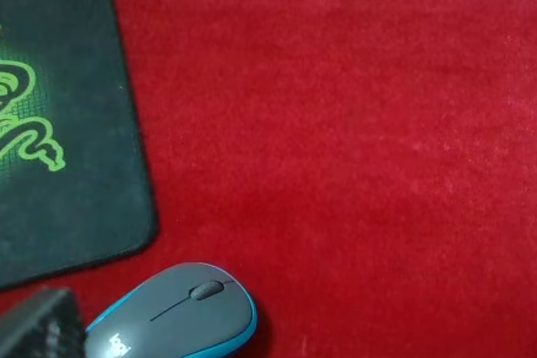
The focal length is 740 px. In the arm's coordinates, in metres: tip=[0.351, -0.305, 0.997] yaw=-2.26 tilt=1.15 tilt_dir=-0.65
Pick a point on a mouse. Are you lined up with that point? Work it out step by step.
Mouse: pixel (173, 329)
Where the gripper would land if it went straight down: below the image
Gap right in the image: about -0.093 m
Gap up in the image: about 0.118 m
Image right, in the arm's axes = (cos(yaw), sin(yaw)) = (cos(-2.26), sin(-2.26)) = (-0.636, -0.772)
Image up, in the arm's axes = (-sin(yaw), cos(yaw)) = (0.772, -0.636)
Move = gap right * image right + gap up * image up = -0.093 * (-0.636, -0.772) + 0.118 * (0.772, -0.636) = (0.150, -0.003) m
New position = tip + move = (0.351, -0.305) + (0.150, -0.003) = (0.501, -0.308) m
Distance to move = sqrt(0.150^2 + (-0.003)^2) = 0.150 m
Lined up (within 0.02 m)? 0.150 >= 0.02, so no
